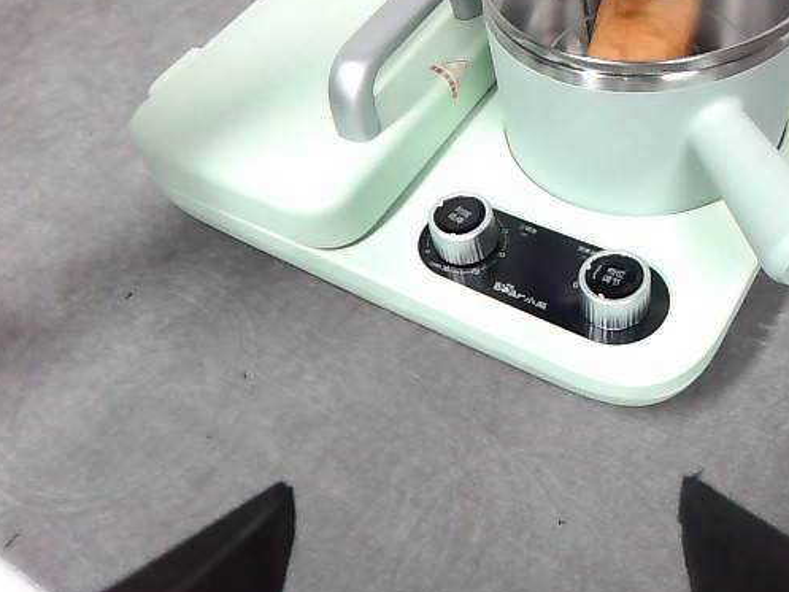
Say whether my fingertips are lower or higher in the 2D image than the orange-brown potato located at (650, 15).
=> lower
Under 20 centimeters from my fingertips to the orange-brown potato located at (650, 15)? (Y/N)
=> N
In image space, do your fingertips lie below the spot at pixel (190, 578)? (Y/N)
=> N
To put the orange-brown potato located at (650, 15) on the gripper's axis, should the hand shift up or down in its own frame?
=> up
